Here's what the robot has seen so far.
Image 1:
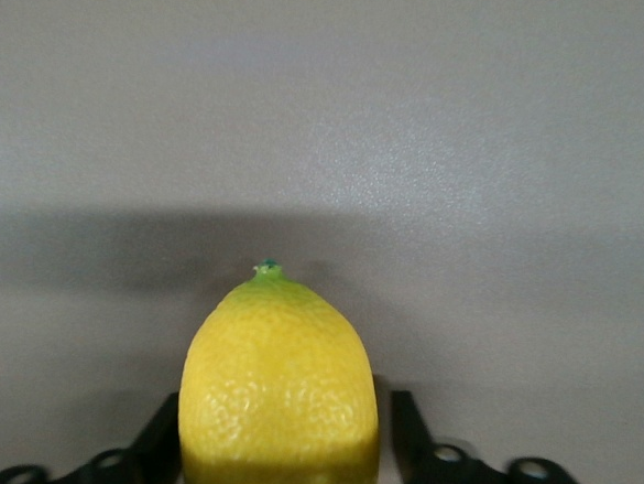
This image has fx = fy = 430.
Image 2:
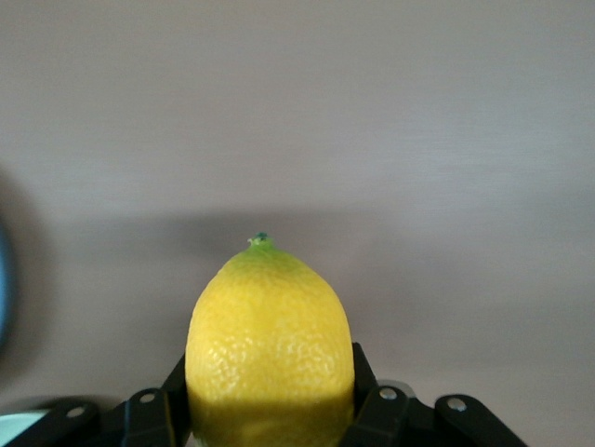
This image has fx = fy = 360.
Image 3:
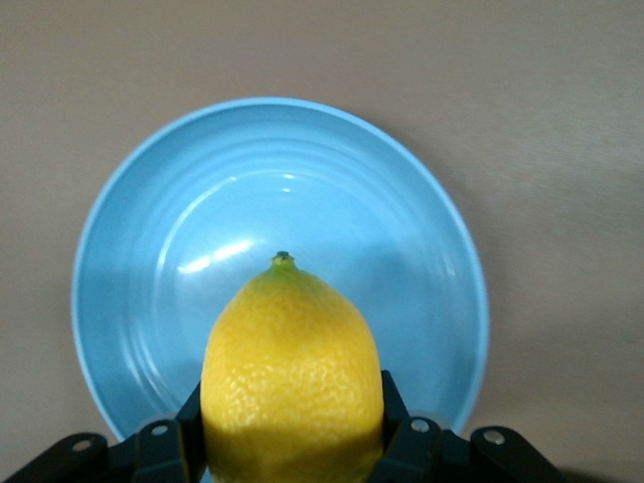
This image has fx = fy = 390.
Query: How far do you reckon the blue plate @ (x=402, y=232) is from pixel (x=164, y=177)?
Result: 11.8 centimetres
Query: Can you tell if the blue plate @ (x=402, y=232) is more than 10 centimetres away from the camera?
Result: yes
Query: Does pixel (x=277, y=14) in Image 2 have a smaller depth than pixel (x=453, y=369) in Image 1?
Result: no
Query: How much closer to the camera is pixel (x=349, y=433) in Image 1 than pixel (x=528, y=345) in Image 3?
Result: 7.3 centimetres
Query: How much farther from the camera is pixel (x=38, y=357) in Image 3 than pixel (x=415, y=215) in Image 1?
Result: 8.6 centimetres
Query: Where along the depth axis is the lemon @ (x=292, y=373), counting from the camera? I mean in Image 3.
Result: 11.0 centimetres
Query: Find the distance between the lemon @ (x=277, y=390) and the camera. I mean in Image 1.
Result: 10.5 centimetres
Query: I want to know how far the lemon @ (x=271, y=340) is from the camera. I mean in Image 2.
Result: 11.0 centimetres
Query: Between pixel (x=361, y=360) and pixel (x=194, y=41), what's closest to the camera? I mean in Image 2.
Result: pixel (x=361, y=360)
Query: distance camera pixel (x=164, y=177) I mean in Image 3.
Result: 19.1 centimetres
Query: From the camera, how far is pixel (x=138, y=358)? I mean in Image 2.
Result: 24.9 centimetres
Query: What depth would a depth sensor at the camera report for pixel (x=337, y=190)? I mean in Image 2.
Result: 22.3 centimetres
